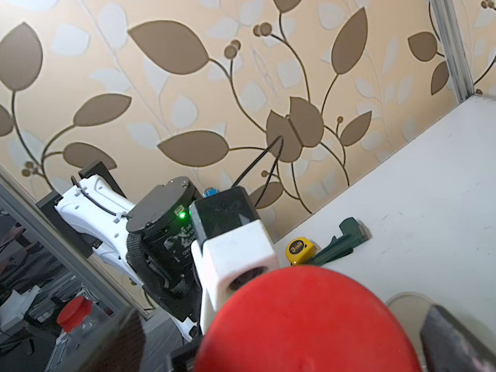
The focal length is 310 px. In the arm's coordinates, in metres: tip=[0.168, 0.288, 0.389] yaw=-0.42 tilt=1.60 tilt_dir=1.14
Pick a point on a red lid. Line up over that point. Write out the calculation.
Red lid: pixel (308, 358)
Spot straight below the gripper: (279, 324)
Gap right in the picture ~ 0.009 m
Gap up in the picture ~ -0.012 m
Picture right, in the arm's axes = (cos(yaw), sin(yaw)) = (cos(-0.42), sin(-0.42)) = (0.913, -0.408)
Picture up, in the arm's axes = (-sin(yaw), cos(yaw)) = (0.408, 0.913)
Move = gap right * picture right + gap up * picture up = 0.009 * (0.913, -0.408) + (-0.012) * (0.408, 0.913) = (0.003, -0.015) m
Target = tip + move = (0.168, 0.288) + (0.003, -0.015) = (0.171, 0.273) m
Distance to move = sqrt(0.003**2 + (-0.015)**2) = 0.015 m
Lined up before moving (within 0.02 m)? 0.015 < 0.02, so yes
